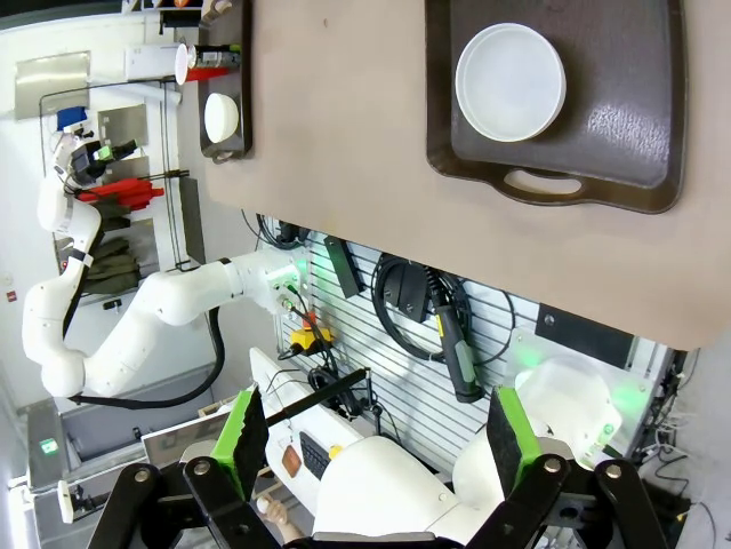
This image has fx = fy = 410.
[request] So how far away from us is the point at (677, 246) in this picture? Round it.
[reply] The point at (677, 246) sits about 12in away.
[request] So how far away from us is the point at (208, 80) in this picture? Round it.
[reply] The point at (208, 80) sits about 37in away.
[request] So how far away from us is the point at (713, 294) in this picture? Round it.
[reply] The point at (713, 294) sits about 11in away.
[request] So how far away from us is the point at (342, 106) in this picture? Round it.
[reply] The point at (342, 106) sits about 23in away.
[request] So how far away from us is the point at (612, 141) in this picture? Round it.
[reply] The point at (612, 141) sits about 13in away.
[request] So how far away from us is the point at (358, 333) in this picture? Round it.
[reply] The point at (358, 333) sits about 38in away.
